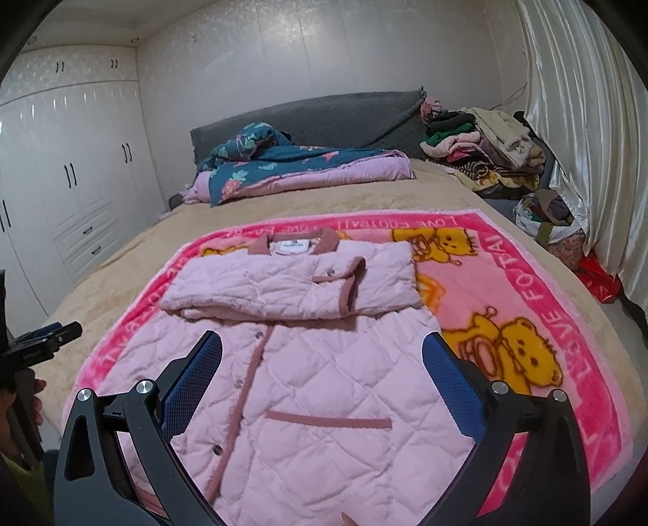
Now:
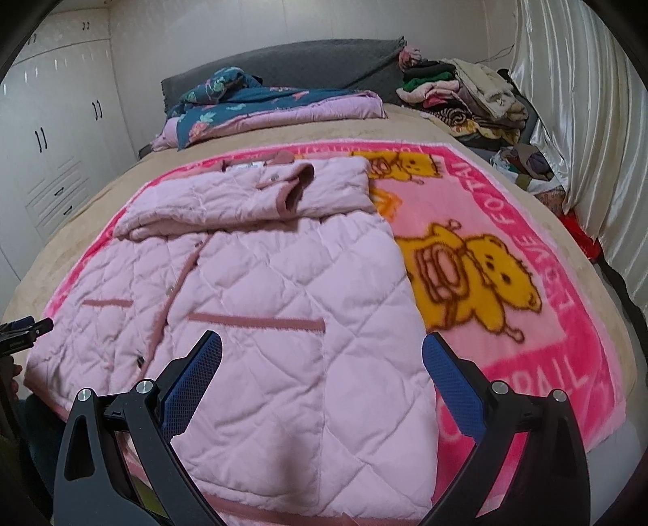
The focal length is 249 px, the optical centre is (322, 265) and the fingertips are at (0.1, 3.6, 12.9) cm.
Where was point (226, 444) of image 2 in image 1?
[313, 518]
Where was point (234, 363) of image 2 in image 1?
[317, 456]
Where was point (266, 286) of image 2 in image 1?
[338, 389]
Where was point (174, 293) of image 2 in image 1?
[245, 388]
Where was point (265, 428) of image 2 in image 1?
[347, 504]
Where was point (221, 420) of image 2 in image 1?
[310, 501]
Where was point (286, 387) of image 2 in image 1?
[363, 473]
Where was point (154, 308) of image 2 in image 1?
[228, 403]
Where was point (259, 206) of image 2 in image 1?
[322, 307]
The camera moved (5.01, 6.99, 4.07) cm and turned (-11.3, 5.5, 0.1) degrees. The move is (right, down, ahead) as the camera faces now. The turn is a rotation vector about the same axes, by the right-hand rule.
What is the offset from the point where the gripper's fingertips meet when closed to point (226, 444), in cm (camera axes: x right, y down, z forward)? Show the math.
Same point in image 1: (313, 518)
Lens distortion: too large to triangulate
Estimated depth ≈ 14.1 cm
Right of the camera ≈ -7.3 cm
Down from the camera ≈ 13.5 cm
From the fingertips = (right, down, depth) − fingertips = (-7.3, 13.5, 14.1) − (0.1, 3.6, 12.9) = (-7.4, 9.9, 1.2) cm
Would closing now pinch that exact spot? no
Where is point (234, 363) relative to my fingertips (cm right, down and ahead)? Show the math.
Same point in image 1: (317, 456)
Lens distortion: too large to triangulate
Estimated depth ≈ 19.1 cm
Right of the camera ≈ -7.5 cm
Down from the camera ≈ 8.3 cm
From the fingertips = (right, down, depth) − fingertips = (-7.5, 8.3, 19.1) − (0.1, 3.6, 12.9) = (-7.6, 4.7, 6.2) cm
Would closing now pinch that exact spot? no
